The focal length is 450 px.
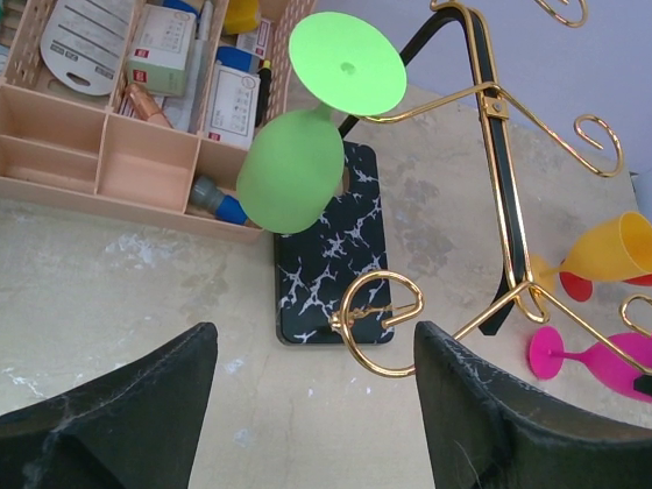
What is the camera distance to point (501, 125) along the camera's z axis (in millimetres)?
317

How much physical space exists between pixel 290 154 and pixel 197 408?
0.762 feet

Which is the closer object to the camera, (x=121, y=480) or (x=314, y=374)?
(x=121, y=480)

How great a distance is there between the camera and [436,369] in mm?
115

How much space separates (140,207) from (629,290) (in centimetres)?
80.3

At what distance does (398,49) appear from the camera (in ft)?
2.18

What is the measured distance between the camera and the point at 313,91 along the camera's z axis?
255 mm

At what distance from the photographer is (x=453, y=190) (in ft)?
2.22

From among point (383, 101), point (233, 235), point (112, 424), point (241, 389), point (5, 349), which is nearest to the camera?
point (112, 424)

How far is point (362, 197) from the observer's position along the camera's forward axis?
1.897 ft

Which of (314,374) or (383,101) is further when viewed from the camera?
(314,374)

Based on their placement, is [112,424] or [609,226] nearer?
[112,424]

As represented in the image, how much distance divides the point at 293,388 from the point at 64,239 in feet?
0.89

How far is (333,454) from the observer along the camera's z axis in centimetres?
47.2

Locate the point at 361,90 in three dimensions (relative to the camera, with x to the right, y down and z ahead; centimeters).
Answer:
(2.1, -9.0, 26.6)

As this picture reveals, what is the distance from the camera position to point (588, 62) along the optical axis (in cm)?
67.5

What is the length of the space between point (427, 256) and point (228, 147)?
31.0 centimetres

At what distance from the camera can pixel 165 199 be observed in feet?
1.53

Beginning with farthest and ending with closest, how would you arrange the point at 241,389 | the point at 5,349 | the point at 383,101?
the point at 241,389, the point at 5,349, the point at 383,101

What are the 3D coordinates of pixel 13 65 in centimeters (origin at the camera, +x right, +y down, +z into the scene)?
(-26.9, -15.4, 39.8)

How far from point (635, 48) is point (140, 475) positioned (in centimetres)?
81.5

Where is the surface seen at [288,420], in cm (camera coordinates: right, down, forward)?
(-3.9, 18.2, 46.4)

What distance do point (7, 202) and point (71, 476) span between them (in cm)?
45.2
